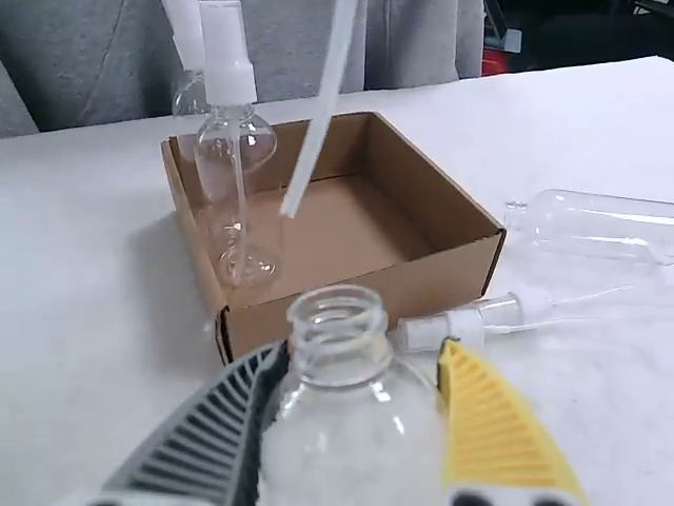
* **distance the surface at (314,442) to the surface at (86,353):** 0.20 meters
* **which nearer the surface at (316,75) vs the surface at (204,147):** the surface at (204,147)
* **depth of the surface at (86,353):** 0.25 meters
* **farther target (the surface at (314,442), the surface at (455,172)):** the surface at (455,172)
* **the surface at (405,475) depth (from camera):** 0.09 meters
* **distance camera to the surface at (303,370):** 0.10 meters
